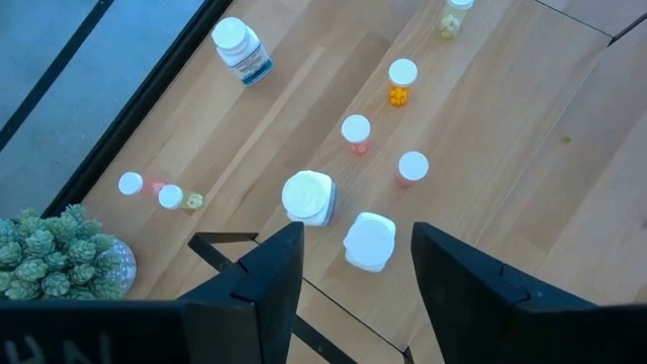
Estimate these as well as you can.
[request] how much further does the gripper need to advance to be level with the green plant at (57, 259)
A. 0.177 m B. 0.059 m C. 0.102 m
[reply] A
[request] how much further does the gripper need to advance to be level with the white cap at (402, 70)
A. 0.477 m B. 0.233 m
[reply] B
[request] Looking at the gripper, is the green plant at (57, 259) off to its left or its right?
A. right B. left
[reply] B
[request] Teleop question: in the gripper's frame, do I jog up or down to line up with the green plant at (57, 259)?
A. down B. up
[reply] A
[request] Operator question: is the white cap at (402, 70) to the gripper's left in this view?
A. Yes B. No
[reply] B
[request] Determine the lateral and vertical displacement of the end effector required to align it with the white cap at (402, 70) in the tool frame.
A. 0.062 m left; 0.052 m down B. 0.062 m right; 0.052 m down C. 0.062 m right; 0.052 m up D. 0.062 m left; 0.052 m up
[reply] C
